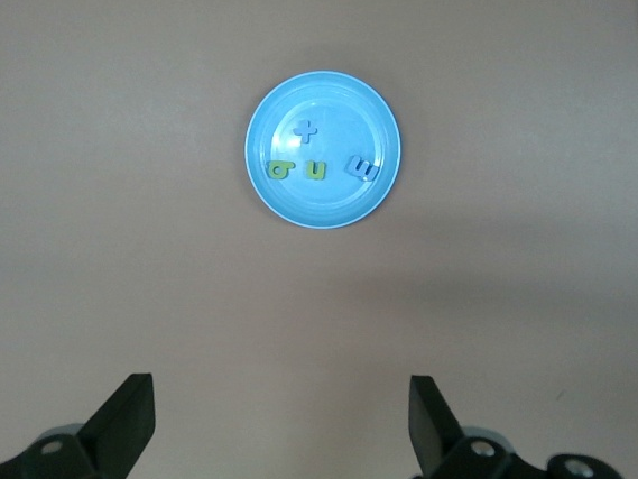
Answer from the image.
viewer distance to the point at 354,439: 65.2 cm
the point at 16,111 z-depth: 57.1 cm
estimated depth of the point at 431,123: 57.5 cm
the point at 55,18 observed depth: 55.2 cm
